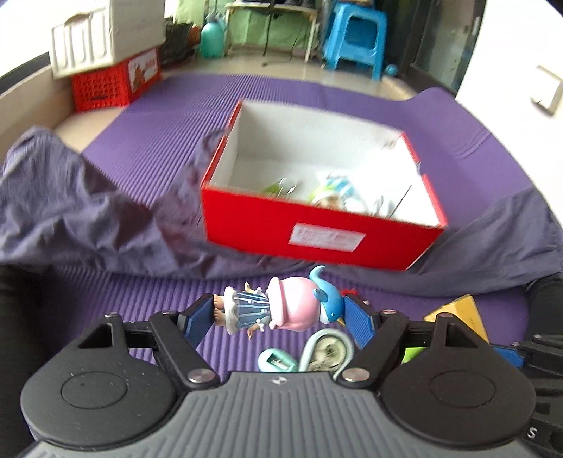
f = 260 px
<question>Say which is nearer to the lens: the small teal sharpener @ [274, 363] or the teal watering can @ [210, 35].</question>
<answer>The small teal sharpener.</answer>
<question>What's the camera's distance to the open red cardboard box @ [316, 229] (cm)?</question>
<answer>27.8 cm.</answer>
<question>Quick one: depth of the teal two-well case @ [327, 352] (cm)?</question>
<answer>24.8 cm.</answer>
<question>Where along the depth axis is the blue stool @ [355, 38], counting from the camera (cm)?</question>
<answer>114.4 cm.</answer>
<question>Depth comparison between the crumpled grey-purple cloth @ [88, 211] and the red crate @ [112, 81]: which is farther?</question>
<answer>The red crate.</answer>
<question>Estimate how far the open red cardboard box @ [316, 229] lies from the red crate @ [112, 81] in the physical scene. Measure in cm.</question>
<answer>78.9 cm.</answer>
